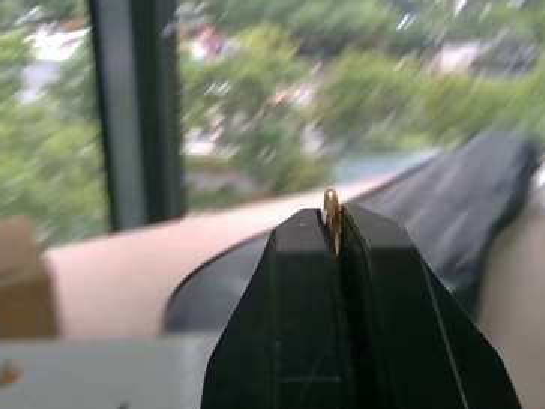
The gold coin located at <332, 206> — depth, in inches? 4.1
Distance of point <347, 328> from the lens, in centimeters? 7.0
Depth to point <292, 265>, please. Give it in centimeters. 7.6
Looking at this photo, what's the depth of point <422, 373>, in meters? 0.063
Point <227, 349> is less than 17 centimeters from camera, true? yes
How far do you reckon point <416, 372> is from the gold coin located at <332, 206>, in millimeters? 46
